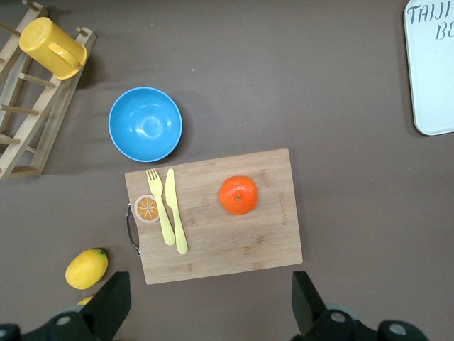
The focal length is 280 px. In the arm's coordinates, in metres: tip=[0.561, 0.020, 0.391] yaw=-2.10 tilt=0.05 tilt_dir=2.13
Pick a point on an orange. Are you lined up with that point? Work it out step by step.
Orange: at (238, 195)
Where the gripper would land: (228, 182)
Error right in the image ≈ 0.018 m
Error up in the image ≈ -0.022 m
Image right, in the arm's axes = (cos(yaw), sin(yaw)) = (cos(-2.10), sin(-2.10)) = (-0.505, -0.863)
Image up, in the arm's axes = (-sin(yaw), cos(yaw)) = (0.863, -0.505)
Move = error right · image right + error up · image up = 0.018 · (-0.505, -0.863) + (-0.022) · (0.863, -0.505) = (-0.028, -0.004) m
Goal = tip + move = (0.561, 0.020) + (-0.028, -0.004) = (0.533, 0.016) m
Distance to move = √((-0.028)² + (-0.004)²) = 0.028 m
Lined up (within 0.02 m)? 0.028 ≥ 0.02, so no
